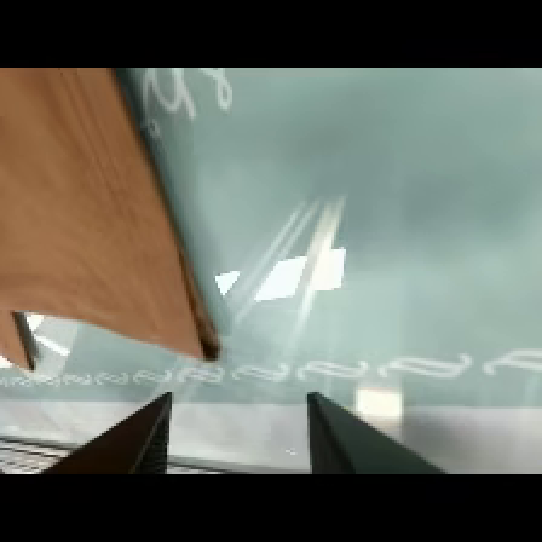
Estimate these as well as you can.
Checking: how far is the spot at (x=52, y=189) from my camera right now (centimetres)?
21.3

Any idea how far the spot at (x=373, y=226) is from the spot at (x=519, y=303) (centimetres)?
4.7

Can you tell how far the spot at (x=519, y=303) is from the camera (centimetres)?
16.1

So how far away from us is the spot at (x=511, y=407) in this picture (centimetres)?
19.3

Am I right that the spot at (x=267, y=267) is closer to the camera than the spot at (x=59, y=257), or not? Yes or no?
Yes.

